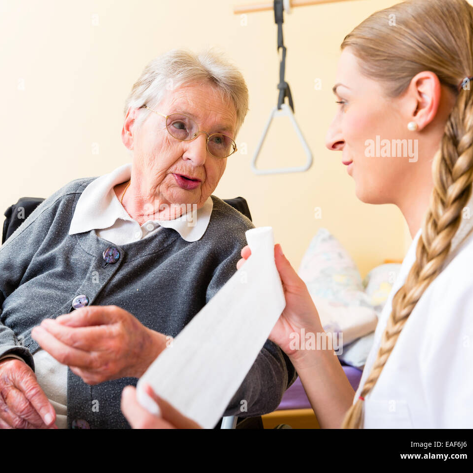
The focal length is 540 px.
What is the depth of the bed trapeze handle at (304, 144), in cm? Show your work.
Opposite edges: (284, 103), (284, 174)
Physical size ≈ 23.5 cm
Size in pixels = 174 - 103 = 71 px
Distance from the camera = focal length · physical size / size in pixels = 540 · 23.5 / 71 = 178.7 cm
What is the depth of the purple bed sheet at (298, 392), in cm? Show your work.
Opposite edges: (281, 399), (361, 377)
Physical size ≈ 28.9 cm
Size in pixels = √((361 - 281)² + (399 - 377)²) = 83 px
Distance from the camera = focal length · physical size / size in pixels = 540 · 28.9 / 83 = 188.0 cm
